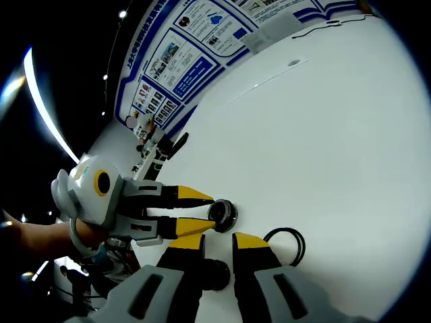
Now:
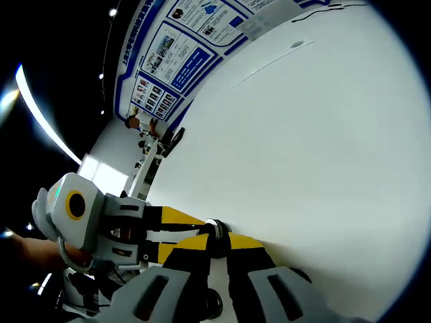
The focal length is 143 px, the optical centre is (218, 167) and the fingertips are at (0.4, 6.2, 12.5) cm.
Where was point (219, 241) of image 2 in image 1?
[226, 220]
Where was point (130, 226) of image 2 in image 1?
[147, 205]
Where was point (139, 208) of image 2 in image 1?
[157, 187]
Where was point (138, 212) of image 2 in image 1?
[156, 191]
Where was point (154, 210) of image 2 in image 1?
[171, 189]
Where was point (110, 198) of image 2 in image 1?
[128, 181]
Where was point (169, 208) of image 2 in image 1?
[184, 187]
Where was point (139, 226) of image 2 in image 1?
[156, 204]
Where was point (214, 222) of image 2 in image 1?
[225, 202]
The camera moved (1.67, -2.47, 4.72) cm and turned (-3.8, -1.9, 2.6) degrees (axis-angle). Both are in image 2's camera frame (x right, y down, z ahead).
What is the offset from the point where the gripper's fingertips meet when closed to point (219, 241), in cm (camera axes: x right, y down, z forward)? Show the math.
In image 1: (226, 220)
Lens distortion: too large to triangulate
Depth ≈ 12.3 cm
Right of the camera ≈ 0.1 cm
Down from the camera ≈ 7.0 cm
From the fingertips = (right, down, depth) − fingertips = (0.1, 7.0, 12.3) − (0.4, 6.2, 12.5) = (-0.3, 0.8, -0.2) cm
Would the fingertips close on that exact spot? yes
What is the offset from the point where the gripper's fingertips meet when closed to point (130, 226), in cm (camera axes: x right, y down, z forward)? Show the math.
In image 1: (147, 205)
Lens distortion: too large to triangulate
Depth ≈ 13.5 cm
Right of the camera ≈ -10.3 cm
Down from the camera ≈ 6.9 cm
From the fingertips = (right, down, depth) − fingertips = (-10.3, 6.9, 13.5) − (0.4, 6.2, 12.5) = (-10.7, 0.7, 1.0) cm
Would the fingertips close on that exact spot? no
